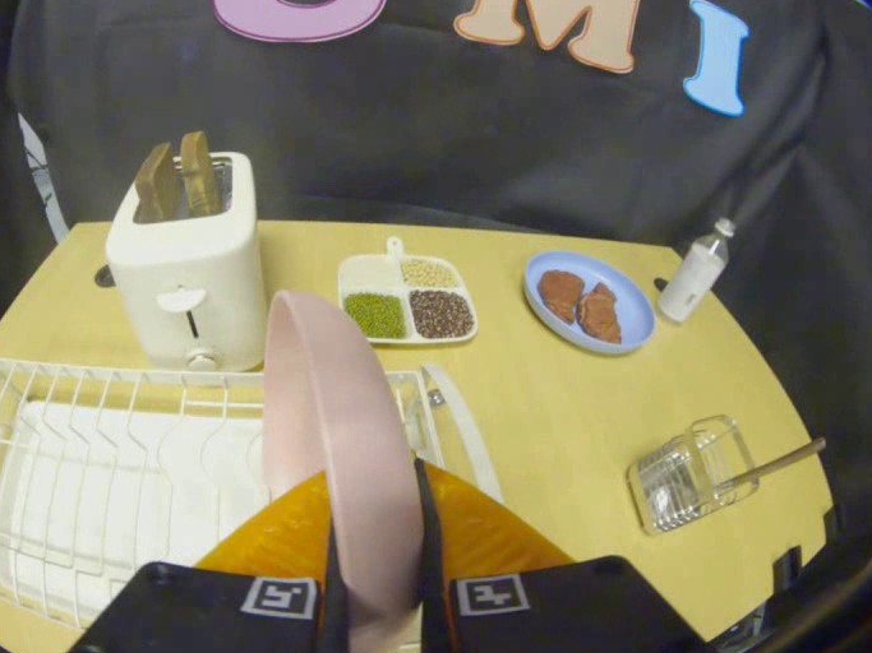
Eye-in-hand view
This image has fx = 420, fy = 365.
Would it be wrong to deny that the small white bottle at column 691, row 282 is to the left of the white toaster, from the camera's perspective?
no
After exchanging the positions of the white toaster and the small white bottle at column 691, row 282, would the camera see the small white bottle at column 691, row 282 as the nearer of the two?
yes
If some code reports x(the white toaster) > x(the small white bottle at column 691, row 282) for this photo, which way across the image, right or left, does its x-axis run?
left
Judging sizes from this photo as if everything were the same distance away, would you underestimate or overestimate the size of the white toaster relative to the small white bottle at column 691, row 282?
overestimate
